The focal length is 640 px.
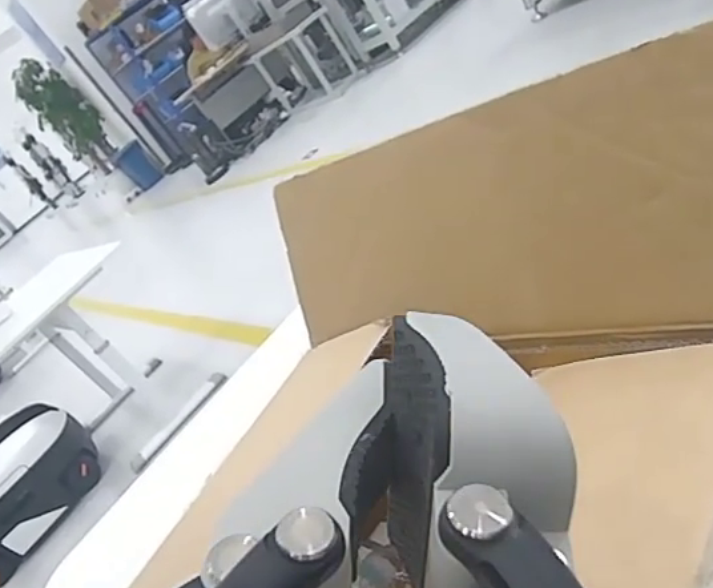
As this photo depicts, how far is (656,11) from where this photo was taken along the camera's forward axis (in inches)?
106.22

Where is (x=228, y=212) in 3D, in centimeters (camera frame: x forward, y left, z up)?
(419.7, 85.1, 50.4)

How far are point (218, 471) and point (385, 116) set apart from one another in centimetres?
365.1

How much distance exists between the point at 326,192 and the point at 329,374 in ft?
0.38

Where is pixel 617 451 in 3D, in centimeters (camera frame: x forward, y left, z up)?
(23.5, -9.9, -6.1)

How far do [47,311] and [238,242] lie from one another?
62.30 inches

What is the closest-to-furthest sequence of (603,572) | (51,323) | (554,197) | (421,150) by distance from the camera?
(603,572) → (554,197) → (421,150) → (51,323)

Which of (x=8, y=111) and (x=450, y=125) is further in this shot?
(x=8, y=111)

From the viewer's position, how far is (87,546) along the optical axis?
2.582 ft

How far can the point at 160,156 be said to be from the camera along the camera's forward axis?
5.87 meters

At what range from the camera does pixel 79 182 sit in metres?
6.37

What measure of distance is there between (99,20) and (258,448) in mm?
5625

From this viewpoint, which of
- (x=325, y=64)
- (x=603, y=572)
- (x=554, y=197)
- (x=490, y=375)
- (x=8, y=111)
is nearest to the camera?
(x=490, y=375)

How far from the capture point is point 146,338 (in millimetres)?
3199

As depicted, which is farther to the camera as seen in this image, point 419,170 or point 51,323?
point 51,323

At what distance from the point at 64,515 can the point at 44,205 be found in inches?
188.49

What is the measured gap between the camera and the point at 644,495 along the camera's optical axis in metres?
0.21

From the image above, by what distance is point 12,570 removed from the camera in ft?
7.10

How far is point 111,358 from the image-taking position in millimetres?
2214

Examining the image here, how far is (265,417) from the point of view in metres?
0.42

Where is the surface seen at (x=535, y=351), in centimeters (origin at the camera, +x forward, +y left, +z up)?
(32.3, -8.9, -3.0)

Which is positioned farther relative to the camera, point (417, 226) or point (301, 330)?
point (301, 330)
